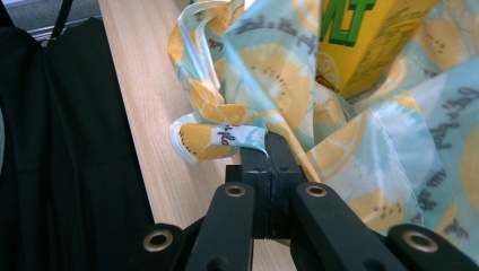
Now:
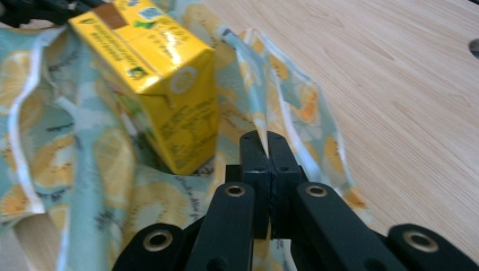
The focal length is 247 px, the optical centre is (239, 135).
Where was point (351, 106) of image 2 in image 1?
out of view
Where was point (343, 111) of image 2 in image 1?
out of view
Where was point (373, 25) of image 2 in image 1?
out of view
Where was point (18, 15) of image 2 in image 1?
moved
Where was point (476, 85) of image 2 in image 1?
out of view
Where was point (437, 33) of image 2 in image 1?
out of view
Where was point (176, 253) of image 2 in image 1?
on the gripper
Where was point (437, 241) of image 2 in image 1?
on the gripper
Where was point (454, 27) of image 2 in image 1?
out of view
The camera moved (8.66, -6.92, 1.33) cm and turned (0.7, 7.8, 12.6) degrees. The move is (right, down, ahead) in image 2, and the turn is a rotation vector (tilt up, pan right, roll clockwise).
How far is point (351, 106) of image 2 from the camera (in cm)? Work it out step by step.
In image 1: out of view, so can't triangulate
Depth ≈ 23.2 cm
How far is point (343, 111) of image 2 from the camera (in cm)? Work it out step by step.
In image 1: out of view, so can't triangulate
Depth ≈ 22.9 cm
